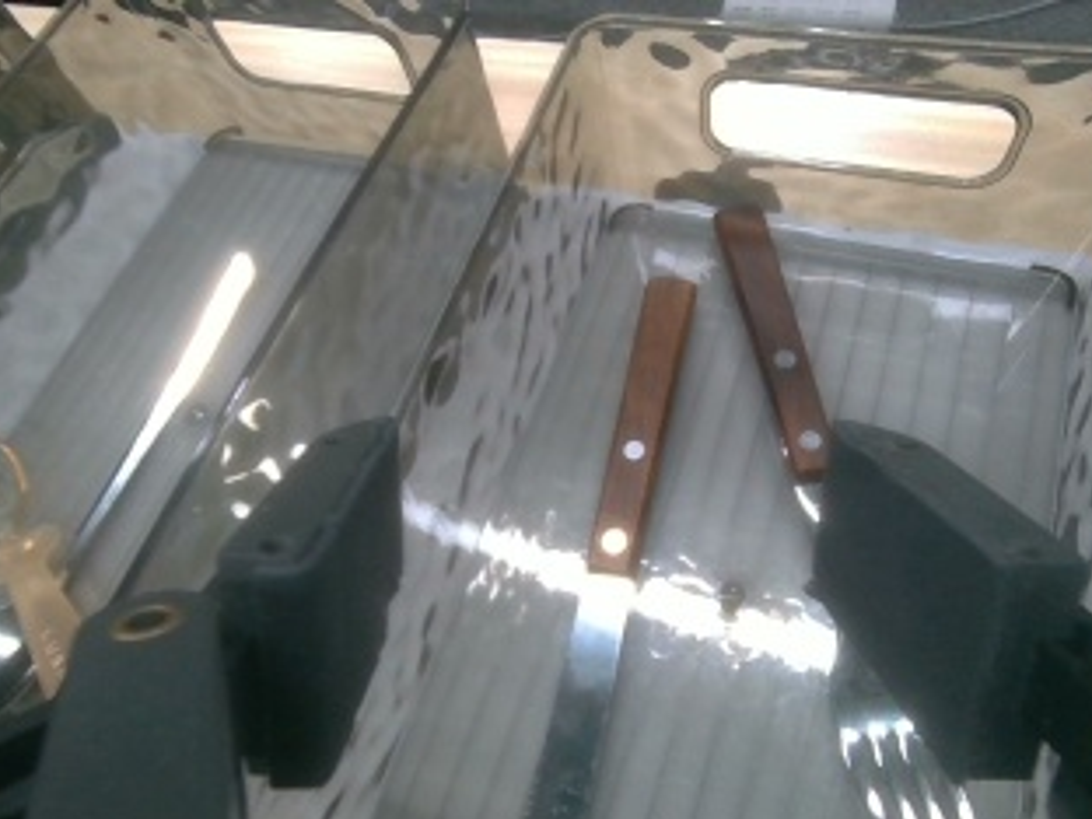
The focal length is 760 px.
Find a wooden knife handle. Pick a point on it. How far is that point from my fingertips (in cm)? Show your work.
Where the fingertips would meet: pixel (602, 466), depth ≈ 11.2 cm
Wooden knife handle: pixel (631, 463), depth ≈ 22.1 cm
Ahead = object depth − fingertip depth = 22.1 − 11.2 = 10.9 cm
Right of the fingertips ≈ 1.7 cm
Down from the fingertips ≈ 0.6 cm
Straight-line distance = √(ahead² + right² + down²) = √(10.9² + 1.7² + 0.6²) = 11.0 cm
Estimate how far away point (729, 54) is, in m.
0.209
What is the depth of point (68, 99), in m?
0.273
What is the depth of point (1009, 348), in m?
0.228
